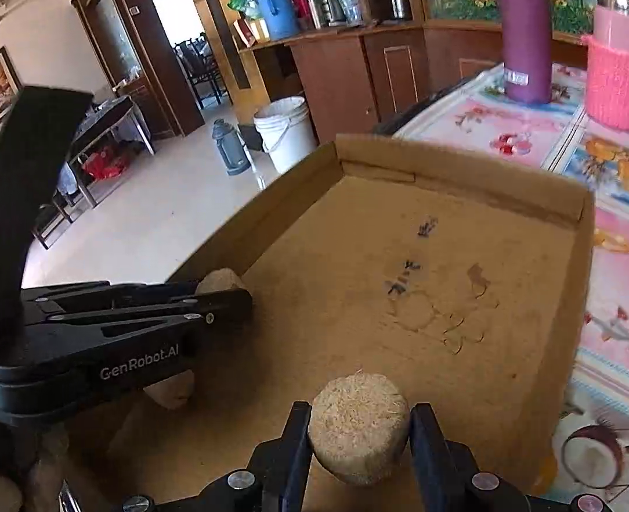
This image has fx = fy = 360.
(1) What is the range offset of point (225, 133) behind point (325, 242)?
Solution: Around 176.7 cm, I think.
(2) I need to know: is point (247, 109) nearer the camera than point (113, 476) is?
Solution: No.
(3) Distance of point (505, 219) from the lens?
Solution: It's roughly 21.1 cm from the lens.
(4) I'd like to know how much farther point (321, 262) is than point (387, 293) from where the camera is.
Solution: Point (321, 262) is farther by 3.4 cm.
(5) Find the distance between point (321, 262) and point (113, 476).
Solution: That's roughly 18.7 cm.
